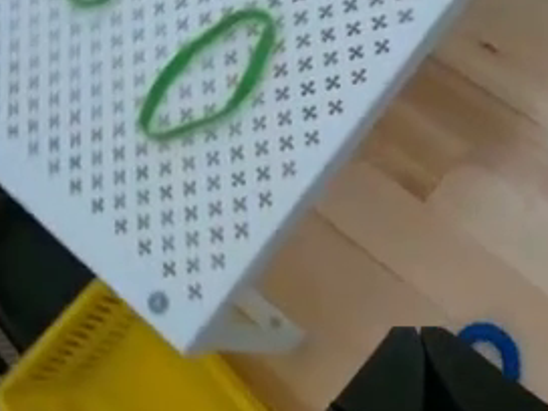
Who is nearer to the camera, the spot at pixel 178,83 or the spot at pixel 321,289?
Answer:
spot at pixel 178,83
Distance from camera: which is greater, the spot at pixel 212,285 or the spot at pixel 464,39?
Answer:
spot at pixel 464,39
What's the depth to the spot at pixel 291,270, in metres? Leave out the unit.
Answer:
0.412
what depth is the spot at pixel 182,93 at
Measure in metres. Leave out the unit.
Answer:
0.306
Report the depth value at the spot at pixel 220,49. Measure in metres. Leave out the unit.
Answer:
0.305
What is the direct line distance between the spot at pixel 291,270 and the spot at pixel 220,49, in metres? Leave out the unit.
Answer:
0.158
